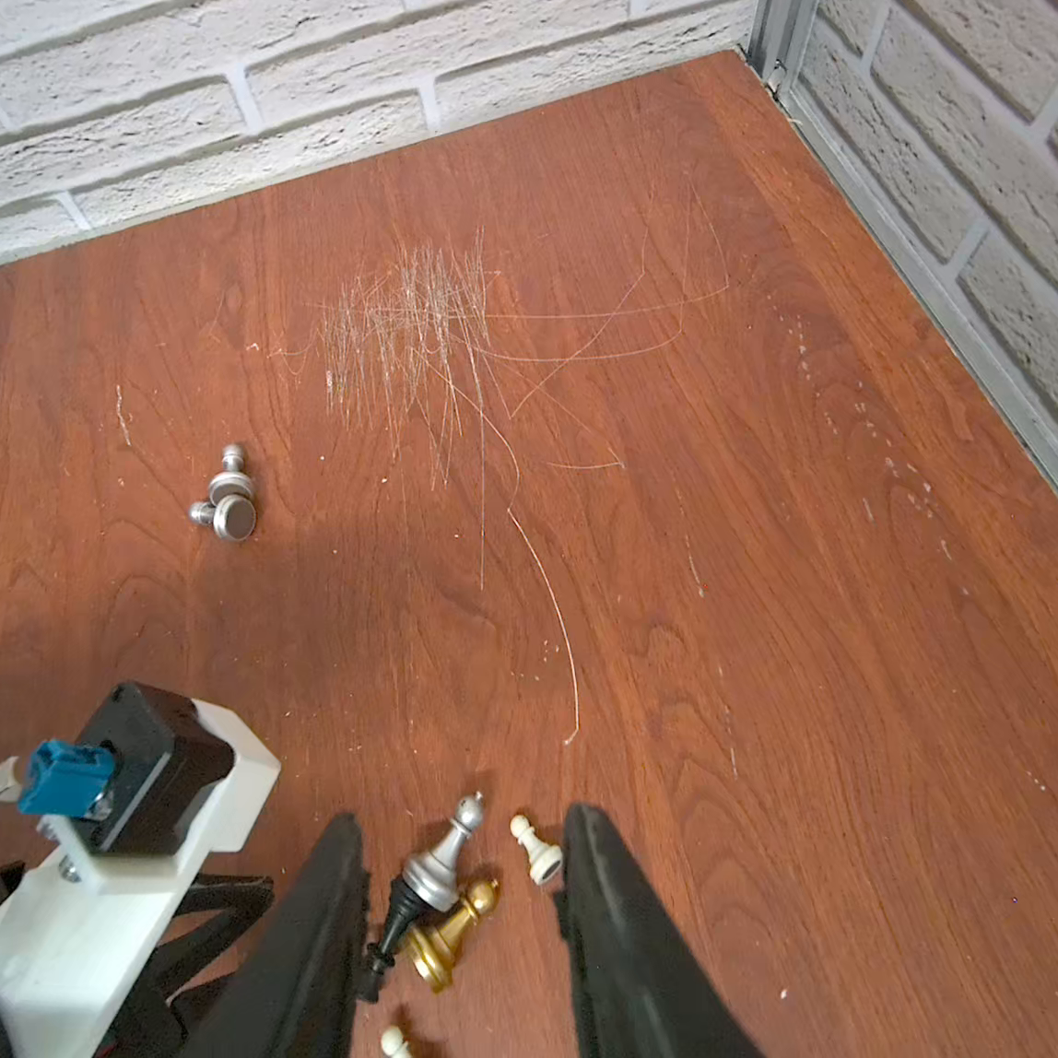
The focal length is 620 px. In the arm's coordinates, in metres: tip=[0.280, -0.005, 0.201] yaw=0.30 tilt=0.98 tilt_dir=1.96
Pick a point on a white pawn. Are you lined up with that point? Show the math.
White pawn: pixel (541, 852)
Spot straight below the gripper: (535, 860)
Gap right in the image ≈ 0.003 m
Gap up in the image ≈ 0.002 m
Image right, in the arm's axes = (cos(yaw), sin(yaw)) = (cos(0.30), sin(0.30)) = (0.955, 0.296)
Image up, in the arm's axes = (-sin(yaw), cos(yaw)) = (-0.296, 0.955)
Move = gap right × image right + gap up × image up = 0.003 × (0.955, 0.296) + 0.002 × (-0.296, 0.955) = (0.002, 0.003) m
Target = tip + move = (0.280, -0.005) + (0.002, 0.003) = (0.282, -0.002) m
Distance to move = √(0.002² + 0.003²) = 0.004 m
Lined up (within 0.02 m)? 0.004 < 0.02, so yes
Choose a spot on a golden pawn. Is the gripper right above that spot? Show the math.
Golden pawn: pixel (430, 948)
Spot straight below the gripper: (535, 860)
Gap right in the image ≈ -0.041 m
Gap up in the image ≈ -0.028 m
Image right, in the arm's axes = (cos(yaw), sin(yaw)) = (cos(0.30), sin(0.30)) = (0.955, 0.296)
Image up, in the arm's axes = (-sin(yaw), cos(yaw)) = (-0.296, 0.955)
Move = gap right × image right + gap up × image up = -0.041 × (0.955, 0.296) + (-0.028) × (-0.296, 0.955) = (-0.031, -0.039) m
Target = tip + move = (0.280, -0.005) + (-0.031, -0.039) = (0.249, -0.044) m
Distance to move = √((-0.031)² + (-0.039)²) = 0.050 m
Lined up (within 0.02 m)? 0.050 ≥ 0.02, so no
